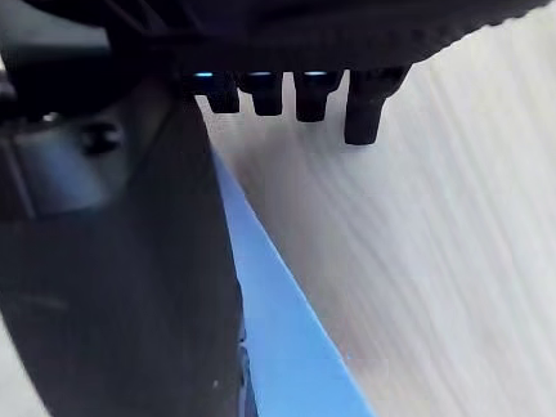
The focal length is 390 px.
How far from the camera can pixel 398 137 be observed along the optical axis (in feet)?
0.565

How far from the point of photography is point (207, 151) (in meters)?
0.072

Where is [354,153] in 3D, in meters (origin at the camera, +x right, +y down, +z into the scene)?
(0.037, -0.027, 0.187)

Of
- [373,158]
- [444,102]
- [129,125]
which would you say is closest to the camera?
[129,125]

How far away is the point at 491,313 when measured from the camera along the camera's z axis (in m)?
0.174

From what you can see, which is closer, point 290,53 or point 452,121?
point 290,53

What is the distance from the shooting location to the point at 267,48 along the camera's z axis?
59mm

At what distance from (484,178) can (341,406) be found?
0.335 ft

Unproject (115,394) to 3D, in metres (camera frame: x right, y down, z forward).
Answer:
(-0.026, 0.030, 0.065)

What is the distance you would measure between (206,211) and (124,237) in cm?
1.8

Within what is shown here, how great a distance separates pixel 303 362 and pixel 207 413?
42 millimetres

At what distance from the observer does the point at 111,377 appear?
62 mm

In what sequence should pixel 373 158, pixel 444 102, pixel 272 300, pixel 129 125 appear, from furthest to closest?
pixel 373 158, pixel 444 102, pixel 272 300, pixel 129 125

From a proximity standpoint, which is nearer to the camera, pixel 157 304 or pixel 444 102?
pixel 157 304

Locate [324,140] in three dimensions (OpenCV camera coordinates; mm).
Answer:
(24, -34, 194)

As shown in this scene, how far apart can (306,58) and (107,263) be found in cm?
4.4

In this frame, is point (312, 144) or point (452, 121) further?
point (312, 144)

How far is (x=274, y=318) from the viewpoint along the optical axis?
112 millimetres

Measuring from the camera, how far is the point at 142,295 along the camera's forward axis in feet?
0.188

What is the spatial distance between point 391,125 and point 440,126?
0.82 inches

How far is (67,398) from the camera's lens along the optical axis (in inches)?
2.57

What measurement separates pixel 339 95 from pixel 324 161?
0.034 metres

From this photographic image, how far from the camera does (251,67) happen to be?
6.5 centimetres
